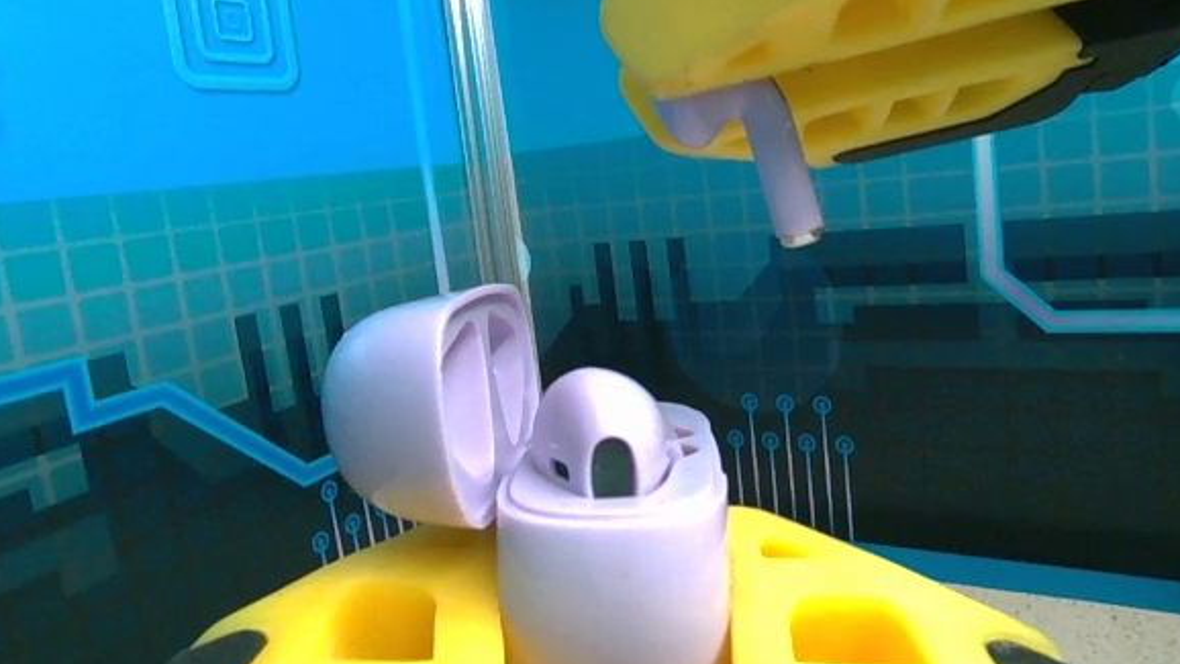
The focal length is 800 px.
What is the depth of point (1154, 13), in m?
0.109
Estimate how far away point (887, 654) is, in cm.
7.4
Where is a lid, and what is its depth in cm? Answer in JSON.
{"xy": [433, 383], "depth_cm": 7.8}
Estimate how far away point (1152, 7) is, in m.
0.109
